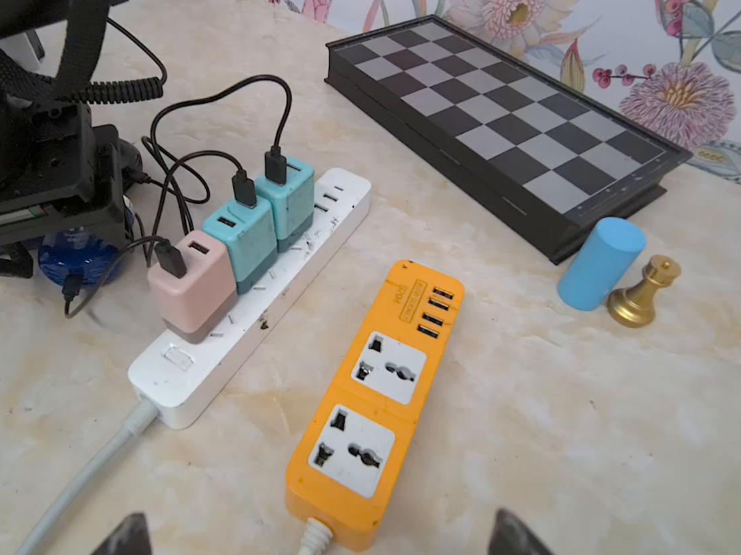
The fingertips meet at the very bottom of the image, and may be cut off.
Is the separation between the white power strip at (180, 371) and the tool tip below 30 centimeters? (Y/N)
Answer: Y
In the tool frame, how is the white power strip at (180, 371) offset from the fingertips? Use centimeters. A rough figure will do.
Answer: 8 left, 6 down and 14 forward
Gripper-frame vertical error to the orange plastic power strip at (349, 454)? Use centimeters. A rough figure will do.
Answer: 8 down
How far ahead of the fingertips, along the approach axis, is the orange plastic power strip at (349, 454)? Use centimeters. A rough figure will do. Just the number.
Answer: 10
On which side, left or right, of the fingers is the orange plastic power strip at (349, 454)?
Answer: right
